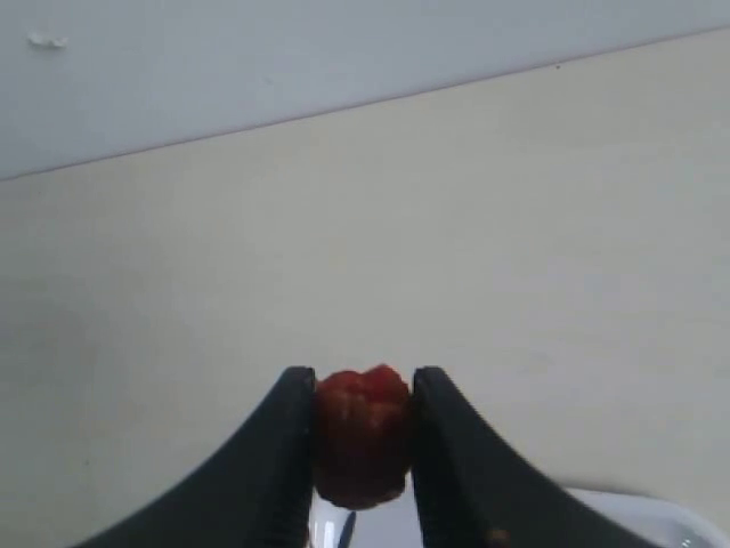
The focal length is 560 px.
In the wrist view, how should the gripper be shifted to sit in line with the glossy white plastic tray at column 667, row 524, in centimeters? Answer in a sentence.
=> To center the glossy white plastic tray on the tool axis, the gripper moves 12.4 centimetres to the right and 11.1 centimetres down.
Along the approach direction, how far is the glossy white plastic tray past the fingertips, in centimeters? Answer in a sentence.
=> Looking down the gripper's axis, the fingertips are behind the glossy white plastic tray by 7.3 centimetres.
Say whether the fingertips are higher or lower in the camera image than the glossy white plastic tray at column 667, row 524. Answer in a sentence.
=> In the camera image, the fingertips appear higher than the glossy white plastic tray at column 667, row 524.
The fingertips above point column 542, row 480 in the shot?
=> Yes.
